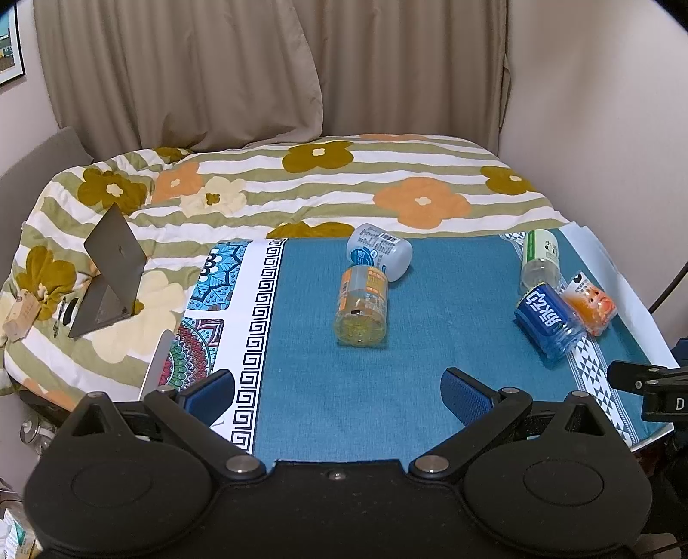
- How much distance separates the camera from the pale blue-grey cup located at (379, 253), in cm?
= 40.9
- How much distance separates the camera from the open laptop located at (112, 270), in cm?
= 60.8
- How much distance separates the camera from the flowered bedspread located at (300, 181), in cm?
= 101.8
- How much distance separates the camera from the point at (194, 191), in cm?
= 105.0
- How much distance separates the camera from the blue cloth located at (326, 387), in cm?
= 34.2
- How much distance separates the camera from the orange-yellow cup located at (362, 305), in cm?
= 34.2
